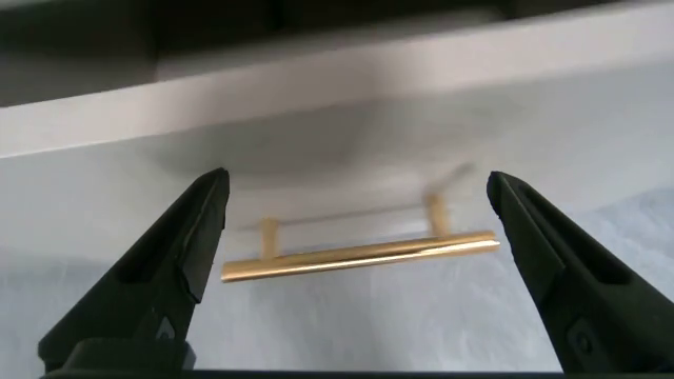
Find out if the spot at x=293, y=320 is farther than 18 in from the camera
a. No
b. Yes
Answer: b
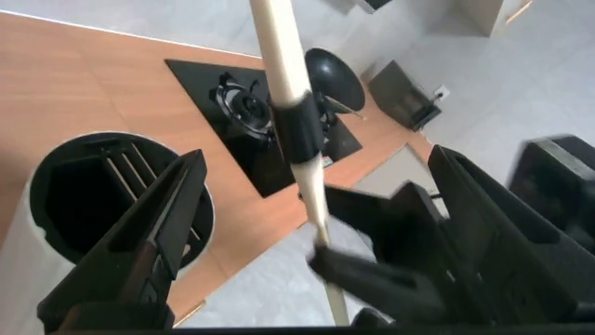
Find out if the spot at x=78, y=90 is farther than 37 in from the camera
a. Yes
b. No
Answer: b
